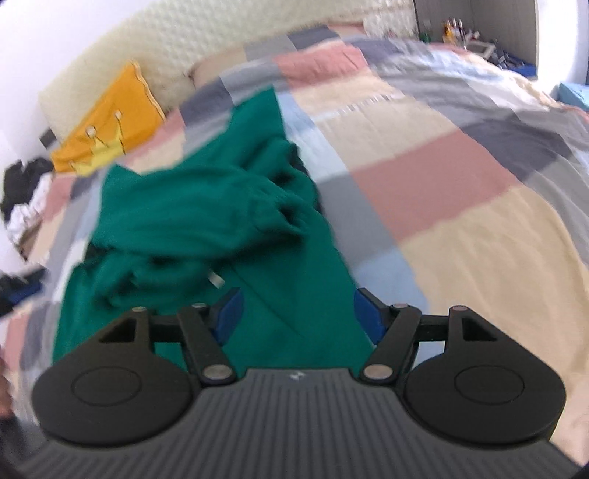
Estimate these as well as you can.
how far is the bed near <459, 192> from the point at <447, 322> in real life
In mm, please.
Just about 309 mm.
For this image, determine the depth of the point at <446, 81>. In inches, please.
Looks like 20.9 in.
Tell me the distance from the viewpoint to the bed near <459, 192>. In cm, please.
Depth: 32.5 cm.
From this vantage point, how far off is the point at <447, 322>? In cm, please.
Approximately 8.0 cm.
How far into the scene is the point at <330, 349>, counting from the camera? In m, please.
It's roughly 0.229 m from the lens.
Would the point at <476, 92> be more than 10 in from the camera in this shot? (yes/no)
yes
